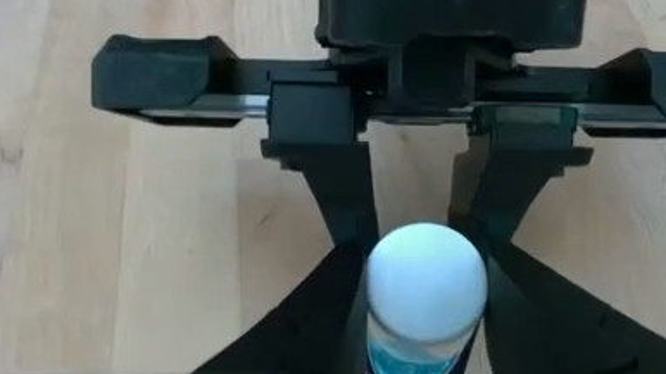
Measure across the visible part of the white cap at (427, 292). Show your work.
Actual size ≈ 2.0 cm
Edges: (427, 223), (427, 342)
Size in pixels = 342 − 223 = 119 px
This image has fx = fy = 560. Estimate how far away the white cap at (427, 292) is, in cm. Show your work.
Distance from the camera = focal length × actual size / size in pixels = 560 × 2.0 / 119 = 9.4 cm
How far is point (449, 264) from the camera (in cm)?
9.4
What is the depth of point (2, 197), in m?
0.23
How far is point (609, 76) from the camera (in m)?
0.16
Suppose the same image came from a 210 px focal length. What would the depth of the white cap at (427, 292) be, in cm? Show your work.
Distance from the camera = focal length × actual size / size in pixels = 210 × 2.0 / 119 = 3.5 cm
